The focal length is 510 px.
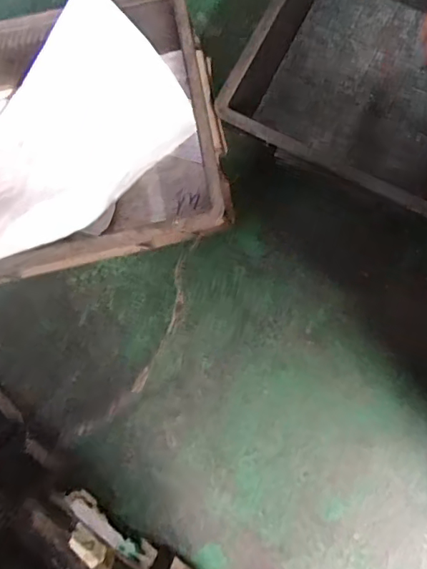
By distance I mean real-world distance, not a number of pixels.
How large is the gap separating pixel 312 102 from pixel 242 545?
455 mm

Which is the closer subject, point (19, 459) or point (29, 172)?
point (29, 172)

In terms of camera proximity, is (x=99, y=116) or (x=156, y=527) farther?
(x=156, y=527)

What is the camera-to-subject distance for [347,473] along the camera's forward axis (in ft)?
1.865

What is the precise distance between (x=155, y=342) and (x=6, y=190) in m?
0.223

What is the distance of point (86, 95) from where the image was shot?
510mm

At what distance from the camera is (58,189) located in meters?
0.509

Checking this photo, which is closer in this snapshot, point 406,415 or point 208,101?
point 208,101

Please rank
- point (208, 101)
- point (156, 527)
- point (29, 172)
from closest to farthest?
point (208, 101) → point (29, 172) → point (156, 527)

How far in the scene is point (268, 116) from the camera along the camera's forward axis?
1.830 ft

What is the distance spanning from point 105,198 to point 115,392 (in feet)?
0.745

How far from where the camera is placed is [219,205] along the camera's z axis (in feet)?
1.536

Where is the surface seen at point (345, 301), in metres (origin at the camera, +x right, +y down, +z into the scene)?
(0.143, 0.014, 0.557)

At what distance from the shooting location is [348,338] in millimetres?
563

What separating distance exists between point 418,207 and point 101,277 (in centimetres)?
35.2

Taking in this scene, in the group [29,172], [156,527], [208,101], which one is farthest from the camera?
[156,527]

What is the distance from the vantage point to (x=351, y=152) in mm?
551

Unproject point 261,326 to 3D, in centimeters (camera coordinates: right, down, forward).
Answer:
(5.5, 3.7, 58.0)

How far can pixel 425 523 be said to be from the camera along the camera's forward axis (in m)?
0.555

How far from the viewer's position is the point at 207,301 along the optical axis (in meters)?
0.588

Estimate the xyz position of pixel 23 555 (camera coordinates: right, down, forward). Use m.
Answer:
(-0.135, 0.189, 0.483)

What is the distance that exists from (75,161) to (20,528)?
0.300m

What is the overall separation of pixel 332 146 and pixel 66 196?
0.285 meters
